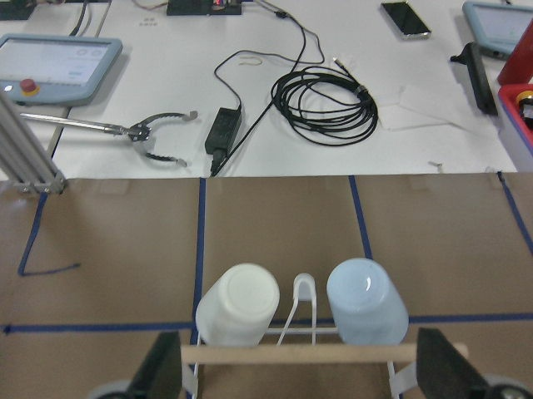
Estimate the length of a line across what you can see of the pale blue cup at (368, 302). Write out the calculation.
Real size ≈ 6.5 cm
Edge pixels: (332, 312), (398, 294)
Apparent size = √((398 - 332)² + (312 - 294)²) = 68 px
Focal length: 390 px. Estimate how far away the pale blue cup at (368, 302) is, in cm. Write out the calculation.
Depth = focal length × real size / apparent size = 390 × 6.5 / 68 = 37.3 cm
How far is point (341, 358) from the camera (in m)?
0.302
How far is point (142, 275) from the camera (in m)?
0.523
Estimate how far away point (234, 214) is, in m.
0.578
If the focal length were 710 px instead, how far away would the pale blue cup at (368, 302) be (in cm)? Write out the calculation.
Depth = focal length × real size / apparent size = 710 × 6.5 / 68 = 67.9 cm
